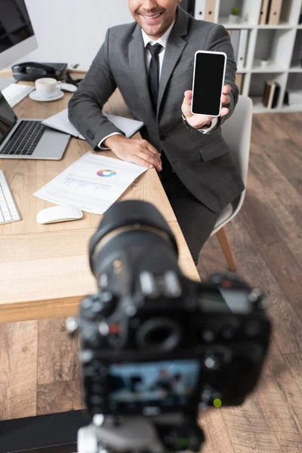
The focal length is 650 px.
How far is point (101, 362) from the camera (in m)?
0.883
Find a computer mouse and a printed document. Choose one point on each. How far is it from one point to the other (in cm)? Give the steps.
Computer mouse: at (59, 214), depth: about 145.7 cm
Printed document: at (90, 183), depth: about 159.6 cm
Difference in the image plane: about 9.8 cm
Depth difference = 159.6 - 145.7 = 13.9 cm
Distance = sqrt(difference in the image plane^2 + depth difference^2) = sqrt(9.8^2 + 13.9^2) = 17.0 cm
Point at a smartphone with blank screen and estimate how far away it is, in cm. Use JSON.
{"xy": [208, 82], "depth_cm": 158.2}
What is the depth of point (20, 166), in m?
1.693
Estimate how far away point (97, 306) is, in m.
0.885
